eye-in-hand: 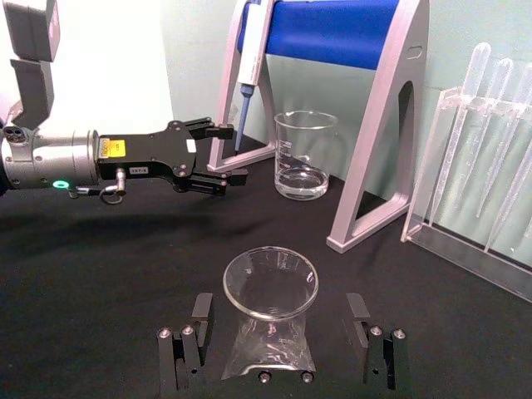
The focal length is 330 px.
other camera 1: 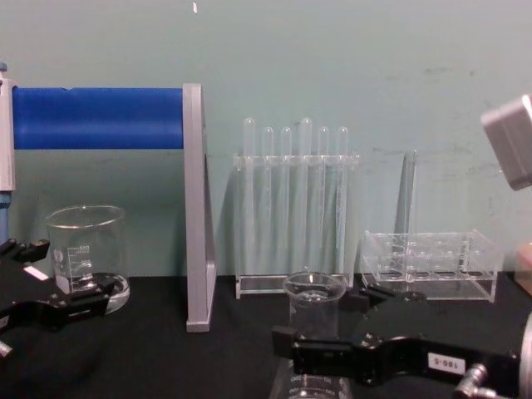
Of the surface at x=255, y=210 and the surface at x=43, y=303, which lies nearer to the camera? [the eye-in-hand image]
The surface at x=43, y=303
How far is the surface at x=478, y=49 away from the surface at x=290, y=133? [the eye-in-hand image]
22.9 centimetres
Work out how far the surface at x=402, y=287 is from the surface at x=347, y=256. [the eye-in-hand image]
7.0 centimetres
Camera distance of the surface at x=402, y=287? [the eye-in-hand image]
34.5 centimetres
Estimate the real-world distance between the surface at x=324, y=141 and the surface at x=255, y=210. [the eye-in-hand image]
14.0 centimetres
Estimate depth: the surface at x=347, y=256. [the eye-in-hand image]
39.0 centimetres
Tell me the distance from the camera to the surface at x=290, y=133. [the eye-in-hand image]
45.4 centimetres
